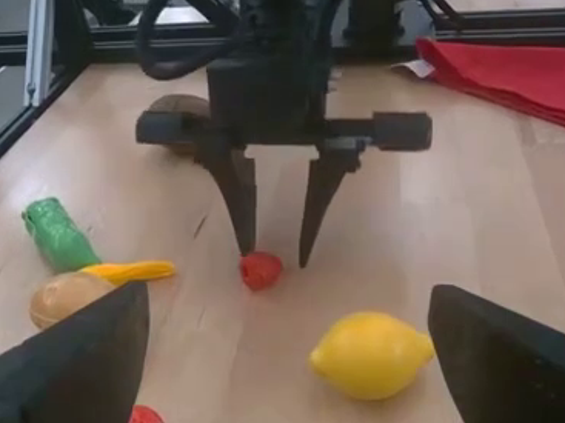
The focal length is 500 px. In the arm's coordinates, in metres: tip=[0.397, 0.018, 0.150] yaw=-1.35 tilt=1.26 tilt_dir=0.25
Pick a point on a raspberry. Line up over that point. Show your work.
Raspberry: pixel (262, 271)
Spot straight below the gripper: below the picture
Offset right in the picture ≈ -0.012 m
Offset up in the picture ≈ 0.160 m
Picture right, in the arm's axes = (cos(yaw), sin(yaw)) = (cos(-1.35), sin(-1.35)) = (0.219, -0.976)
Picture up, in the arm's axes = (-sin(yaw), cos(yaw)) = (0.976, 0.219)
Move = offset right × picture right + offset up × picture up = -0.012 × (0.219, -0.976) + 0.160 × (0.976, 0.219) = (0.154, 0.047) m
Target = tip + move = (0.397, 0.018) + (0.154, 0.047) = (0.551, 0.065) m
Length of the move = √(0.154² + 0.047²) = 0.161 m
Already lined up (within 0.02 m)? 0.161 ≥ 0.02, so no
